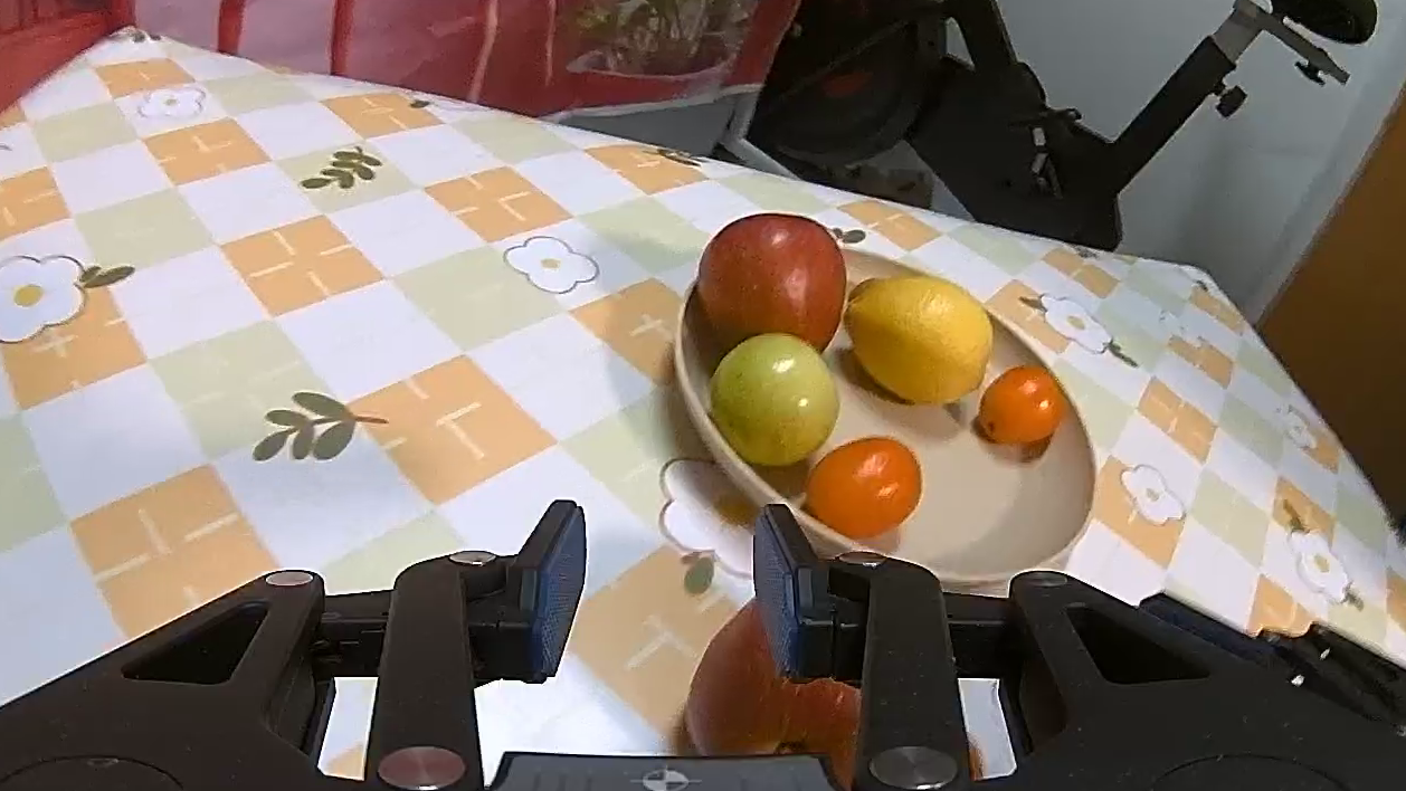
To slide the lemon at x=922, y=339 away from the centre of the photo, which side of it should you push on, right or left? left
To hide the lemon, which half of the photo should you cover, the right or left? right
